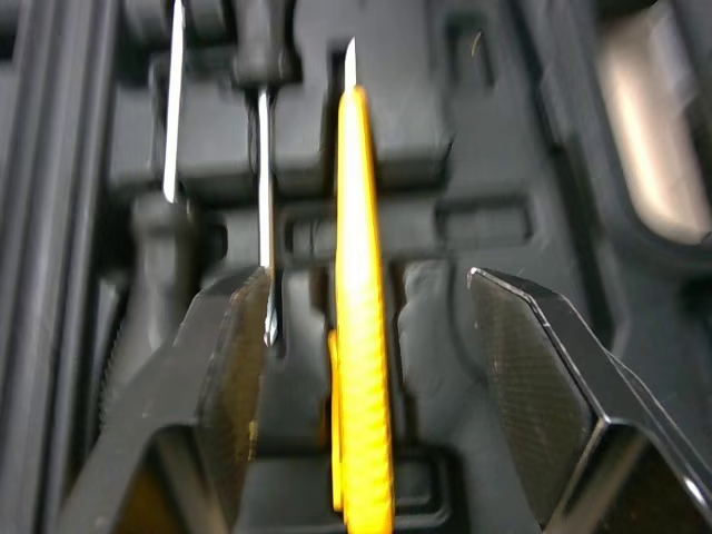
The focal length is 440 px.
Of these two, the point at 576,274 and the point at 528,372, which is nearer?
the point at 528,372

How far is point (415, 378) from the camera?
0.103 metres

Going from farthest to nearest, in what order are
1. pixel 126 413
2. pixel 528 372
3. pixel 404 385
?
pixel 404 385 → pixel 528 372 → pixel 126 413

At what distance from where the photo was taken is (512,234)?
0.418ft

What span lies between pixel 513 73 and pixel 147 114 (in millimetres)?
110

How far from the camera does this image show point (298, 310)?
0.111 m

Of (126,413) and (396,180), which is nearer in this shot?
(126,413)

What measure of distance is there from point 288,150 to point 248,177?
0.52 inches

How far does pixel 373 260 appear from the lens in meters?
0.112

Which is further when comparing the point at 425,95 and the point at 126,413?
the point at 425,95

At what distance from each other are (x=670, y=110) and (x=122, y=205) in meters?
0.163

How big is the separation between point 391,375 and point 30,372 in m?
0.087

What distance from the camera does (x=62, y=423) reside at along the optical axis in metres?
0.104

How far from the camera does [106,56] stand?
12.6 cm

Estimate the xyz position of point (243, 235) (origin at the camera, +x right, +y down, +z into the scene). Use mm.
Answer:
(-33, -9, 129)

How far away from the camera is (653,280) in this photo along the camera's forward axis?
0.338 feet

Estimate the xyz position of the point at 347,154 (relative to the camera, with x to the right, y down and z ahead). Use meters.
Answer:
(-0.002, -0.030, 0.118)

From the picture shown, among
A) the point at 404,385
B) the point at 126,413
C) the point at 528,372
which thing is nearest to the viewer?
the point at 126,413

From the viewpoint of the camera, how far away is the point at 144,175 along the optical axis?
121 millimetres

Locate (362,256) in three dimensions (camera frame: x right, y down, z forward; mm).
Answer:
(2, -2, 112)

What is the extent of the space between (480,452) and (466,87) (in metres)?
0.105

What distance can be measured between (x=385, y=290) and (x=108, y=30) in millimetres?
112

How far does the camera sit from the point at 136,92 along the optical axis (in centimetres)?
12.9
